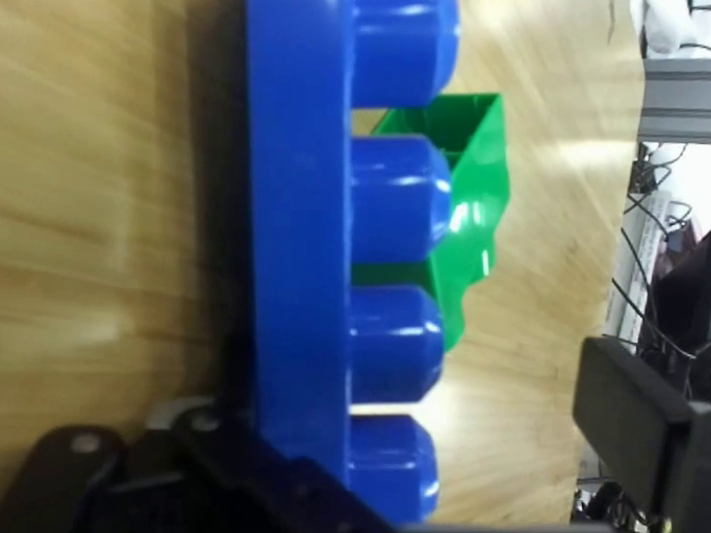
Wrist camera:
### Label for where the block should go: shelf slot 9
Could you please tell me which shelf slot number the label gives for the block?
The label gives shelf slot 9.

### What's the distance to the spot at (613, 413) from the camera position, in cm?
Roughly 15.2 centimeters

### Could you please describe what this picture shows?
A close-up, sideways view of a blue toy block with a row of rounded studs, with a green plastic piece behind it on a wooden surface and dark gripper parts at the edges.

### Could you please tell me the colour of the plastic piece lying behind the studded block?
Green

### How far does the spot at (294, 76) sit from the point located at (302, 202), in cm?
Roughly 2.1 centimeters

### What depth would a depth sensor at the camera report for the spot at (239, 107), in cm?
Roughly 14.7 centimeters

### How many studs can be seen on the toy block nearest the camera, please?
Four studs

### The point located at (302, 202) nearer to the lens than the spot at (39, 516)?
No

